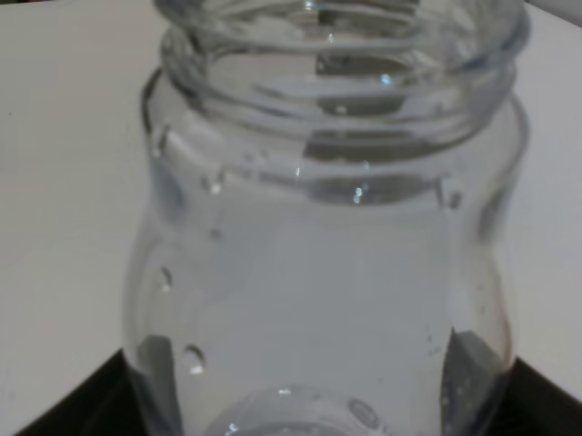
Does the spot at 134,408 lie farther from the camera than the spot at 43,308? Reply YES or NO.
NO

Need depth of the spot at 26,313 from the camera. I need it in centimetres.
21.9

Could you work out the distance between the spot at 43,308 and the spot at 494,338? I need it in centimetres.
18.5

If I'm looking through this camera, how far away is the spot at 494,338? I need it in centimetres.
23.6

